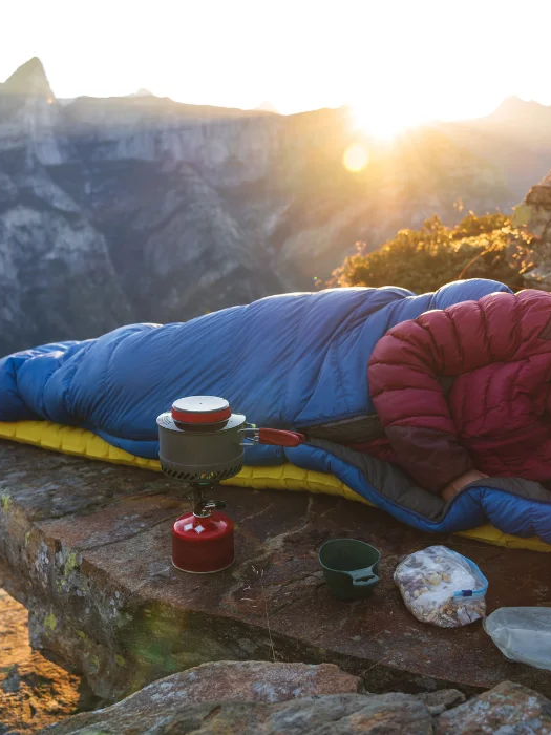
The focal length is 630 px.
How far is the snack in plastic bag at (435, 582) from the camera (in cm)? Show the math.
Opposite edges: (395, 583), (488, 583)
True size ≈ 28.5 cm
Size in pixels = 488 − 395 = 93 px
Depth = focal length × true size ÷ size in pixels = 630 × 28.5 ÷ 93 = 193.1 cm
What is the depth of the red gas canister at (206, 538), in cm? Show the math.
Opposite edges: (171, 542), (234, 542)
True size ≈ 22.1 cm
Size in pixels = 234 − 171 = 63 px
Depth = focal length × true size ÷ size in pixels = 630 × 22.1 ÷ 63 = 221.0 cm
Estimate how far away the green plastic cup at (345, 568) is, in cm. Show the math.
Opposite edges: (318, 558), (380, 558)
True size ≈ 19.9 cm
Size in pixels = 380 − 318 = 62 px
Depth = focal length × true size ÷ size in pixels = 630 × 19.9 ÷ 62 = 202.2 cm
